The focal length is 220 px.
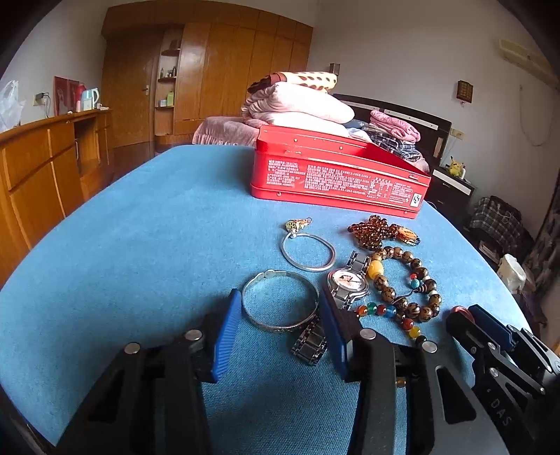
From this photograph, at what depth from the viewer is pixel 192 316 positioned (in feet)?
0.367

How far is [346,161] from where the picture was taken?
0.741 feet

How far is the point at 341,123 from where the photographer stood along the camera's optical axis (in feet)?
4.368

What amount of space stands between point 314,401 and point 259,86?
1.474 m

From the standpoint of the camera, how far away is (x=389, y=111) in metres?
2.169

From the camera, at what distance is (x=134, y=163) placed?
201.3cm

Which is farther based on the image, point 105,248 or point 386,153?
point 386,153

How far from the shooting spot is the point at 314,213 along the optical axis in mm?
236

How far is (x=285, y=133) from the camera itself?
16.04 inches

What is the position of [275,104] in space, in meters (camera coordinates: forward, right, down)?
(1.046, -0.027, -0.755)

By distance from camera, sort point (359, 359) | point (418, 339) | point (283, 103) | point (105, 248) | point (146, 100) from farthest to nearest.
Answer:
1. point (146, 100)
2. point (283, 103)
3. point (105, 248)
4. point (418, 339)
5. point (359, 359)

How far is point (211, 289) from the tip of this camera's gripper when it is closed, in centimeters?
4.4

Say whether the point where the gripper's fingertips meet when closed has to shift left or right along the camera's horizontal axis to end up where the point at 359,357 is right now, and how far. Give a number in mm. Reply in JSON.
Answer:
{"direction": "right", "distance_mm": 30}

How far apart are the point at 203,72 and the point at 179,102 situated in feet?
1.966

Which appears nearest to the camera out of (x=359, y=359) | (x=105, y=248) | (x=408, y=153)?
(x=359, y=359)

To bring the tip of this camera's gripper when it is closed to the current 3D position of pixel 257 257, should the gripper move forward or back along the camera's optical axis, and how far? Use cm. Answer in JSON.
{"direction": "forward", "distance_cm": 3.3}

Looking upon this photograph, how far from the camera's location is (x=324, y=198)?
0.253 metres

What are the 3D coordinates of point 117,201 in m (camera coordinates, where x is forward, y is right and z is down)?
(0.208, -0.201, -0.046)

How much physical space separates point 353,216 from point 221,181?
0.591 feet

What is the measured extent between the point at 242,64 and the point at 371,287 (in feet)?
12.483

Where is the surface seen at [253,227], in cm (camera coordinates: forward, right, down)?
(19.8, -2.4, -1.0)

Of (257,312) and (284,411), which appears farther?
(257,312)

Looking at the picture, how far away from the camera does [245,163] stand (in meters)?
0.364

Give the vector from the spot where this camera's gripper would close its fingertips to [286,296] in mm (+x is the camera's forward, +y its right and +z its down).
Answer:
(5, 4, 2)

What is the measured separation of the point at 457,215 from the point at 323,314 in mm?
2293

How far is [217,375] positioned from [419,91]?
304.3cm
